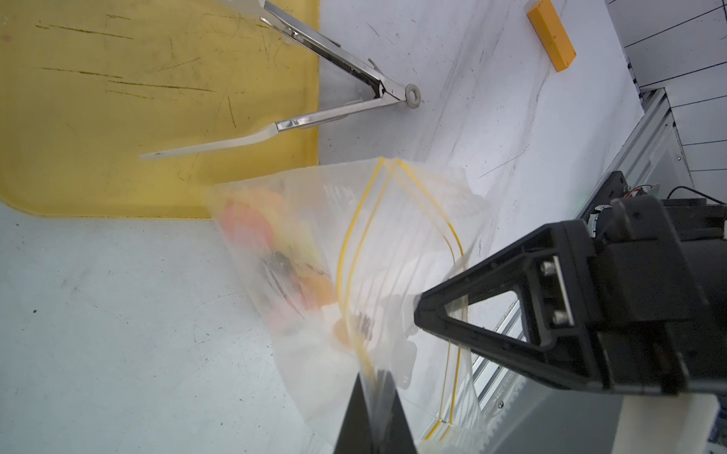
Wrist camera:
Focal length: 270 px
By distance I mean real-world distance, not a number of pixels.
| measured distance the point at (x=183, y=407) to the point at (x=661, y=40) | 30.9 inches |
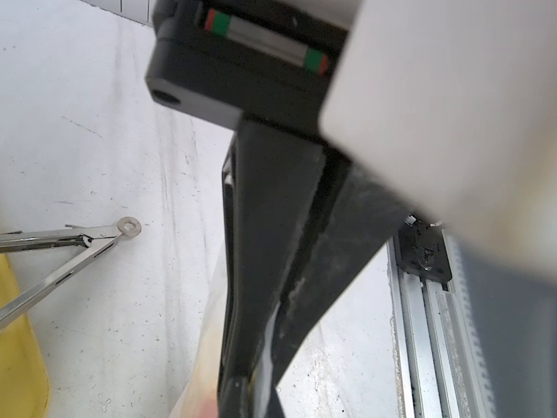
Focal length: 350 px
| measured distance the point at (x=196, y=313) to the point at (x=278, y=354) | 9.5 inches |
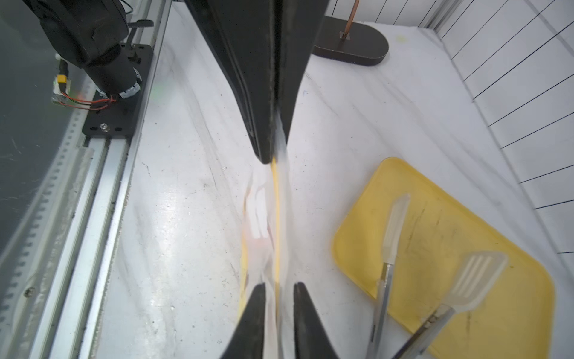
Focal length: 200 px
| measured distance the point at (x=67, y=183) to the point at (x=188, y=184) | 6.3 inches |
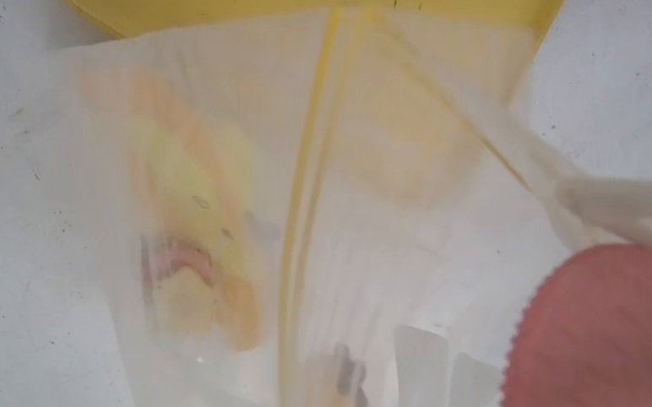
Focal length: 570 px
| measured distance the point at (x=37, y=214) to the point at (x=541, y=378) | 8.5 inches |
